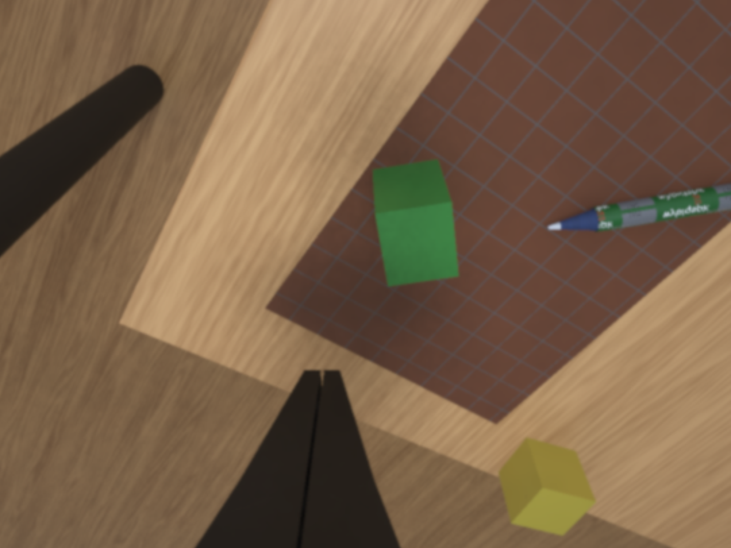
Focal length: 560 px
Prompt: Taking depth into account, what's the distance between the block at (x=415, y=223) and the marker at (x=662, y=208)? (in metres) Use a full sentence.
Response: distance from the block at (x=415, y=223) to the marker at (x=662, y=208) is roughly 0.18 metres

Prompt: Quick sanity check: the marker at (x=662, y=208) more than 0.2 metres out from the camera?
Response: yep

Prompt: Am I right that the block at (x=415, y=223) is closer to the camera than pixel (x=130, y=433), or not?
Response: yep

Prompt: Pixel (x=37, y=382) — depth? (in metres) Tell me briefly.
Response: The depth of pixel (x=37, y=382) is 1.66 metres.

Prompt: Depth estimate for pixel (x=46, y=451), please. (in metres) Use a full sentence.
Response: The estimated depth of pixel (x=46, y=451) from the camera is 1.83 metres.

Prompt: How far is pixel (x=29, y=370) from where the picture was taken? (in metres) Use a full sentence.
Response: In this image, the depth of pixel (x=29, y=370) is roughly 1.64 metres.

Prompt: How far back from the lens is pixel (x=85, y=366)? (in metres) Tell me briefly.
Response: The camera's distance to pixel (x=85, y=366) comes out to 1.63 metres.

